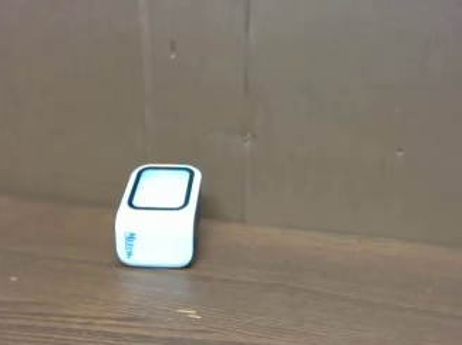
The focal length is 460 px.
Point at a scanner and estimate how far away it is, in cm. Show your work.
Position in the image: (159, 216)
Endpoints: (117, 214), (198, 218)
Apparent size = √((198 - 117)² + (218 - 214)²) = 81 px
Physical size ≈ 9.3 cm
Distance from the camera = focal length · physical size / apparent size = 460 · 9.3 / 81 = 52.8 cm
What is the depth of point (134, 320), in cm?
44.4
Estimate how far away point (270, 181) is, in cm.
63.5
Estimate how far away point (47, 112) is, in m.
0.697
